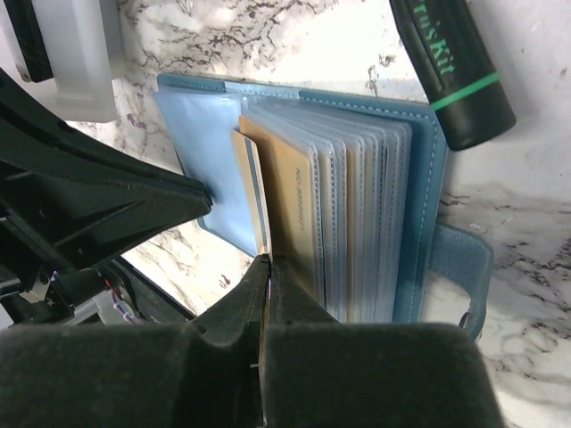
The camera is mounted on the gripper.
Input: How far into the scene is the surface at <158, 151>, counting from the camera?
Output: Around 24.4 centimetres.
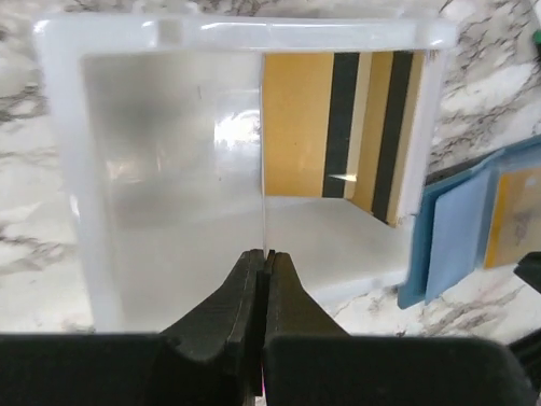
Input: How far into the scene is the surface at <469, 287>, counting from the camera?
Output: Around 36.4 centimetres.
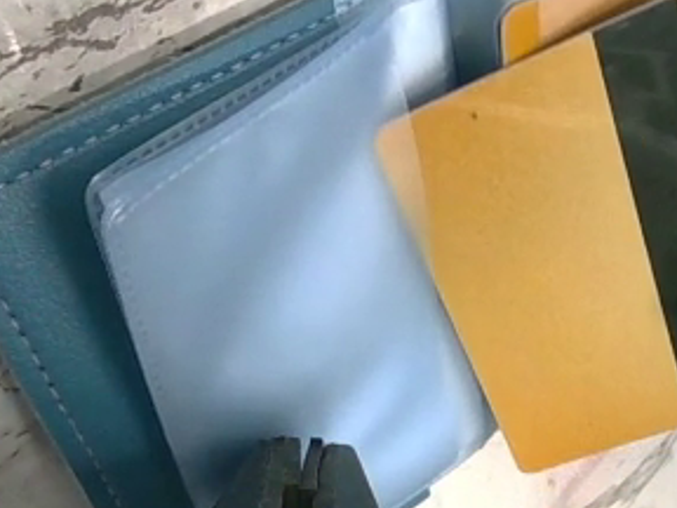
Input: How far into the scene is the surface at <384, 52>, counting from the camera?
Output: Around 13.2 centimetres.
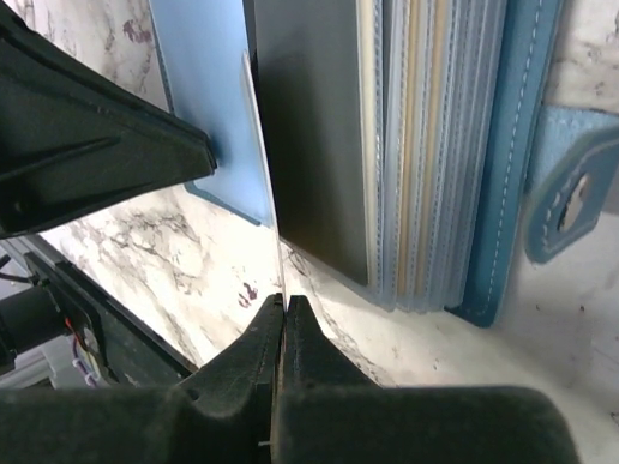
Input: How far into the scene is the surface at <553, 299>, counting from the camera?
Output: Around 12.0 centimetres.
